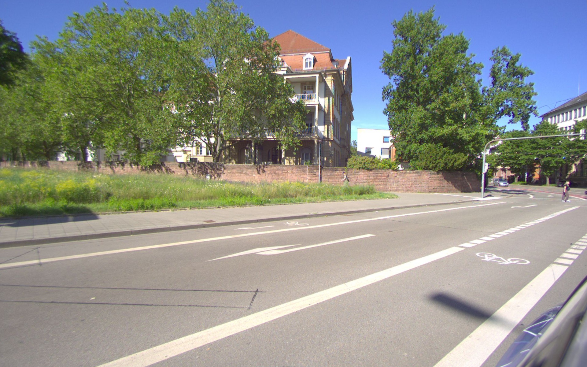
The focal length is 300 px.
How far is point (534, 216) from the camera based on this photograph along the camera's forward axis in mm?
13159

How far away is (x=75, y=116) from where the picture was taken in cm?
3533

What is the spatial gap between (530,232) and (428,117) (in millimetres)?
26821

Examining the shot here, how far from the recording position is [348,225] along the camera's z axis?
9985 mm

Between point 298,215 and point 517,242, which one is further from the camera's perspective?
point 298,215

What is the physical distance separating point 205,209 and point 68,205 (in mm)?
4483

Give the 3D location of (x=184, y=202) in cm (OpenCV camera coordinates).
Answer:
(-426, 90, 1235)

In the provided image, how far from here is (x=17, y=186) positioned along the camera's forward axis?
33.6ft

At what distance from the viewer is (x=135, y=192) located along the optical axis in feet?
40.3

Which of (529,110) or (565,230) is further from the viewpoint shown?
(529,110)

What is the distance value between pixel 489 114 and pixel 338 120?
2111 centimetres

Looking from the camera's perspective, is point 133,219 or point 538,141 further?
point 538,141

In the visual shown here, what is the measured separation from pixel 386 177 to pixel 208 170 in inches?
736

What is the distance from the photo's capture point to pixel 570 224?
11.0m

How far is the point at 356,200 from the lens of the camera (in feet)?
58.6

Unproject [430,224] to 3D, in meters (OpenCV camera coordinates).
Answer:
(4.87, 1.48, 10.47)

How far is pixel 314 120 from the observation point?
1681 inches

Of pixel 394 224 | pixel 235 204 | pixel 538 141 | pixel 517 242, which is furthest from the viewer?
pixel 538 141

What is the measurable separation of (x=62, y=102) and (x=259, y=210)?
2992cm

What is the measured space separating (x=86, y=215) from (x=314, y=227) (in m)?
7.28

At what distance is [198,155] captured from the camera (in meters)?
68.7

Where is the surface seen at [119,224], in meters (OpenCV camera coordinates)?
(-4.74, 1.20, 8.43)

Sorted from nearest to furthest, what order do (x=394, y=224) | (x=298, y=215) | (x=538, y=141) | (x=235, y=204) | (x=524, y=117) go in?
(x=394, y=224) < (x=298, y=215) < (x=235, y=204) < (x=524, y=117) < (x=538, y=141)
